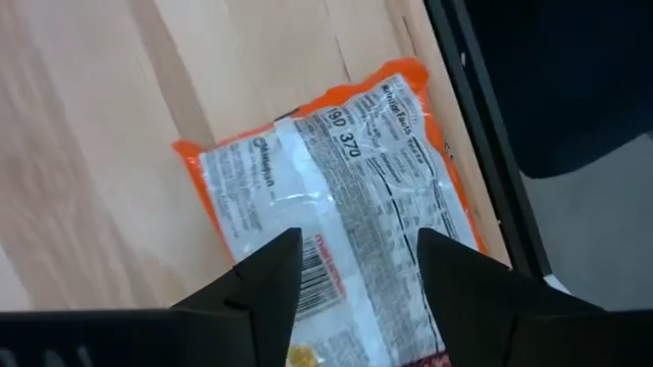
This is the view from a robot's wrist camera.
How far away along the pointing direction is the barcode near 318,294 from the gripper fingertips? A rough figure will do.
2 cm
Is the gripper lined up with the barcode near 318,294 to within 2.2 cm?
Nope
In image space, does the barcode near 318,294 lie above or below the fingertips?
Below
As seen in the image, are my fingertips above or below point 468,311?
Above
